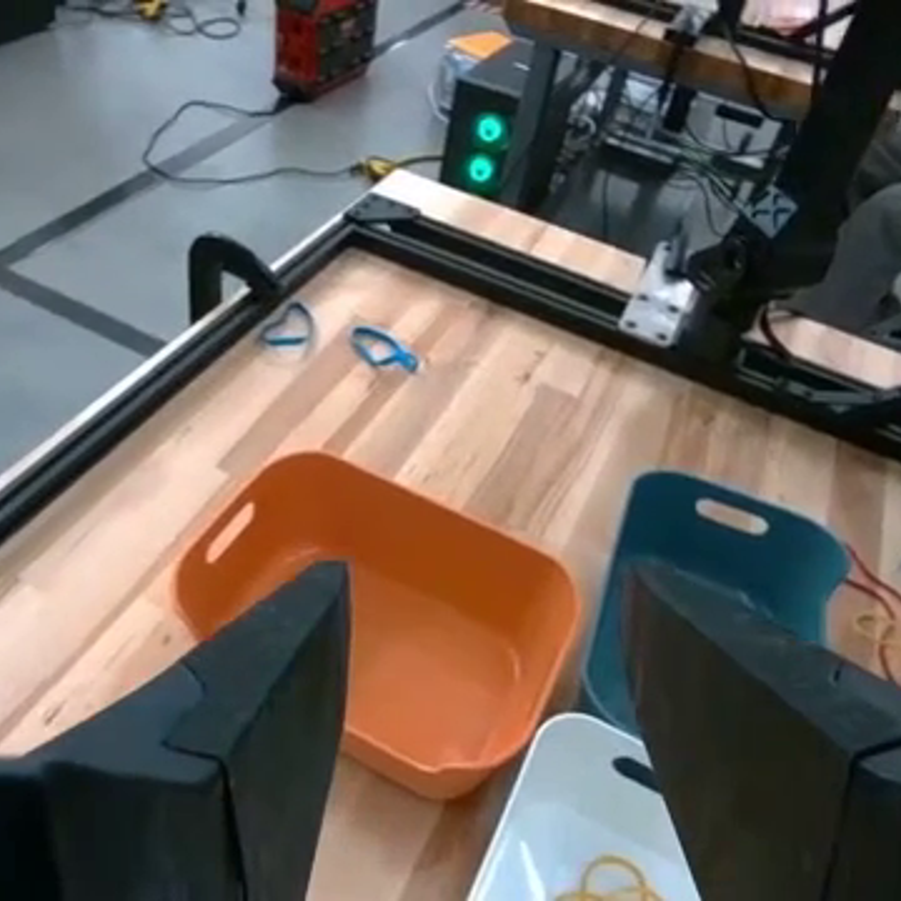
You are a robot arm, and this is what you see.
Should you shift left or right to be lined up with the white basket @ (584,814)?
Answer: Right.
How much reach is still needed along the approach axis to get level with the orange basket @ (461,599)? No need to be exact.
Answer: 0.37 m.
Along the approach axis, how far is the white basket @ (584,814) ahead of the jaws? No need to be exact.
Answer: 0.25 m.
